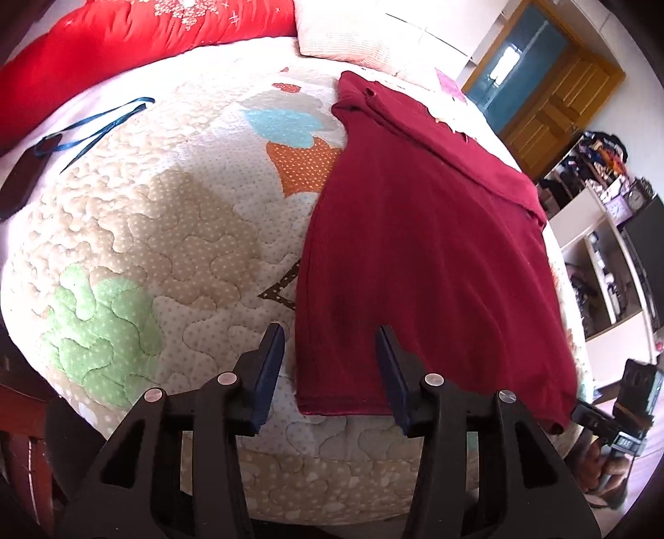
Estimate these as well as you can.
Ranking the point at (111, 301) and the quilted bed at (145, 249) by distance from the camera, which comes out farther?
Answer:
the quilted bed at (145, 249)
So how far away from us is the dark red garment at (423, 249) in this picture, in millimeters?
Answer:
roughly 198 millimeters
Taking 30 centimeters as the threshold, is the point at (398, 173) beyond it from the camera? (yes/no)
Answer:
no
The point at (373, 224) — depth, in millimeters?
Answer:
roughly 196 millimeters
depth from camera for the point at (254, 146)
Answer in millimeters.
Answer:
roughly 209 millimeters
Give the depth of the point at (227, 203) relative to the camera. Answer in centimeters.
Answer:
roughly 16.8 centimeters
